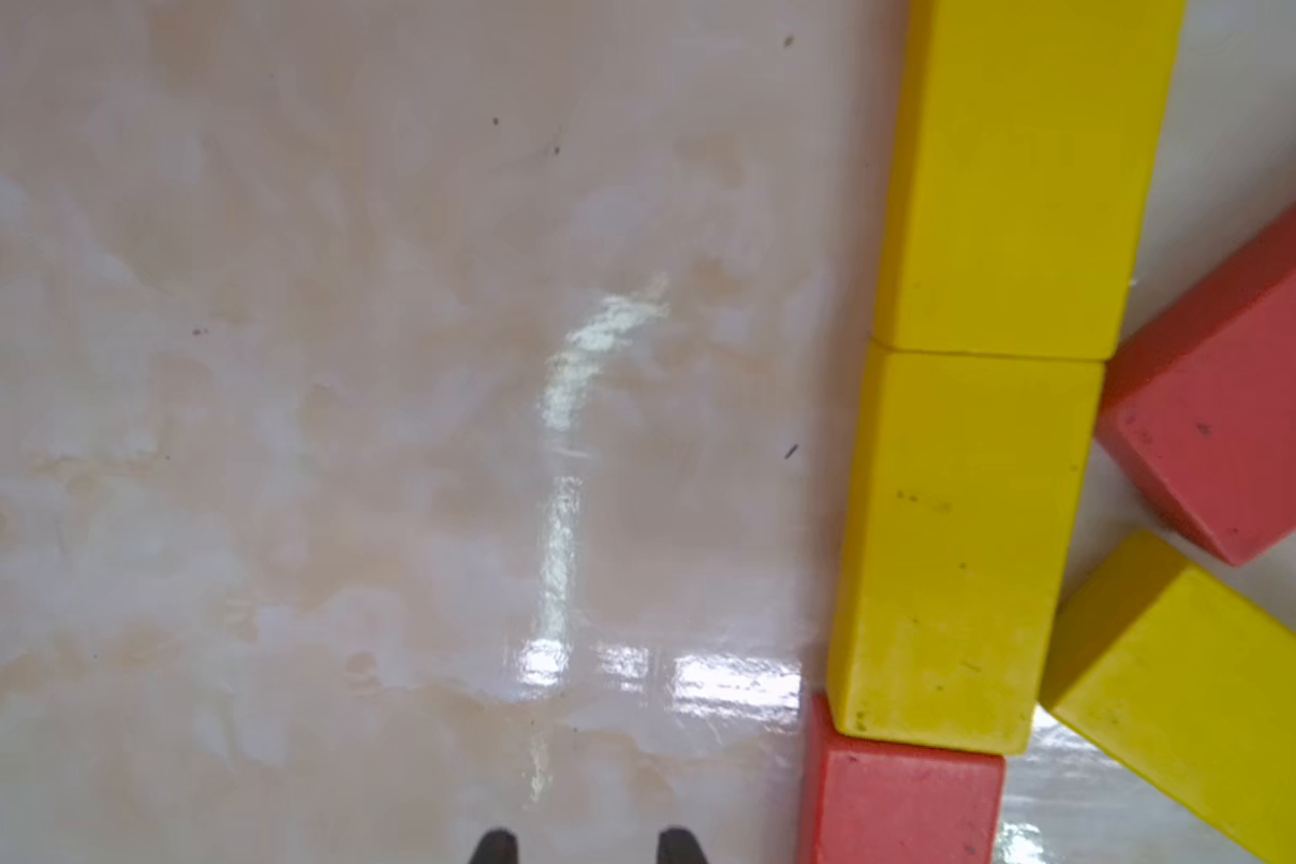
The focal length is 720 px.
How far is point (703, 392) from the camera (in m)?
0.124
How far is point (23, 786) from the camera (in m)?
0.183
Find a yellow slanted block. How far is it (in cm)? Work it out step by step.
Location: (972, 448)
Endpoints: (936, 746), (985, 356)
Span in pixels = sqrt((985 - 936)^2 + (746 - 356)^2) = 393 px
Real span ≈ 5.9 cm
Depth = focal length * real span / span in pixels = 720 * 5.9 / 393 = 10.8 cm
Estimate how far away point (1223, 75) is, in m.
0.100
